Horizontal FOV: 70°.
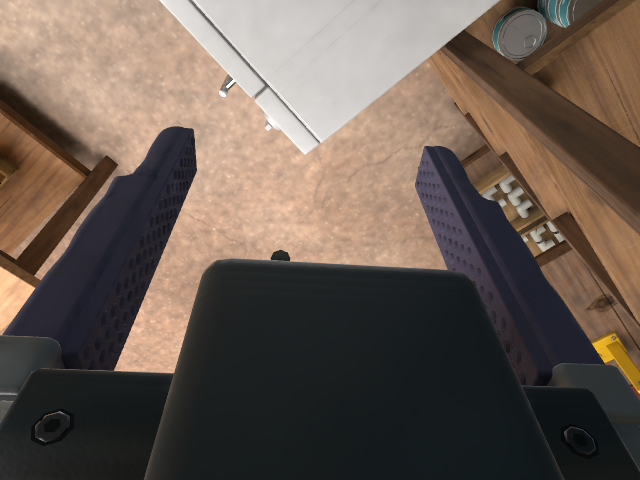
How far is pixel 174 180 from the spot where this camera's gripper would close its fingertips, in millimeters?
51

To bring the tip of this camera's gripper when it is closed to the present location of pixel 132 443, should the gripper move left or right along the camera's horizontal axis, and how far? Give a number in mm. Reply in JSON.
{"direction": "left", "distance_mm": 19}

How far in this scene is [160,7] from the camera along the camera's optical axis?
1569 millimetres

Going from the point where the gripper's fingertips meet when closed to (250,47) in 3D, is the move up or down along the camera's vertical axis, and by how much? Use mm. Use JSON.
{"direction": "up", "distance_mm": 220}

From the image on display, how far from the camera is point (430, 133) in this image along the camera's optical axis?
1862 mm

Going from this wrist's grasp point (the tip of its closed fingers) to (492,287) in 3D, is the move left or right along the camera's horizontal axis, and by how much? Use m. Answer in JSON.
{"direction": "right", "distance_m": 0.043}

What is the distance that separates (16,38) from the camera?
1611mm

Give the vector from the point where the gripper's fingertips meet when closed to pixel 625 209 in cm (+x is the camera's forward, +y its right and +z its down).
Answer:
(17.4, 23.2, 0.7)

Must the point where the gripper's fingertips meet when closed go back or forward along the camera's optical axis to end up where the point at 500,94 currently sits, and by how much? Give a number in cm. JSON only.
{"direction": "forward", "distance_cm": 38.3}

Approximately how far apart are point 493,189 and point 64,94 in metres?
1.664

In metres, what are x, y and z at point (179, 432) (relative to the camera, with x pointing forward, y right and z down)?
(0.034, -0.010, 0.014)

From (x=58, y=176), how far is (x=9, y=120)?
234 millimetres

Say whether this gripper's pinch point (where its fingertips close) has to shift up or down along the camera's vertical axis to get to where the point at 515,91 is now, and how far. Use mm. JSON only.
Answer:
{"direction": "up", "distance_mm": 143}

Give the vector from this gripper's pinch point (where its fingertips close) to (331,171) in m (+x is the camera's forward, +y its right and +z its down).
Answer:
(1.780, 0.053, -0.263)

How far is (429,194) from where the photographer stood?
0.154 m

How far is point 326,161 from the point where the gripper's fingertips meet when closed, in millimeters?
1778

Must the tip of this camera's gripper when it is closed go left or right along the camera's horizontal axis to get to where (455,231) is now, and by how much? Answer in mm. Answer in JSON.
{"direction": "right", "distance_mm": 42}

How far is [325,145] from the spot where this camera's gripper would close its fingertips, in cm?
174.9

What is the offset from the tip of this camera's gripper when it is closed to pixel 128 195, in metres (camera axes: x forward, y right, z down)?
(-0.048, -0.046, 0.018)

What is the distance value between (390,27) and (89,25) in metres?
1.433
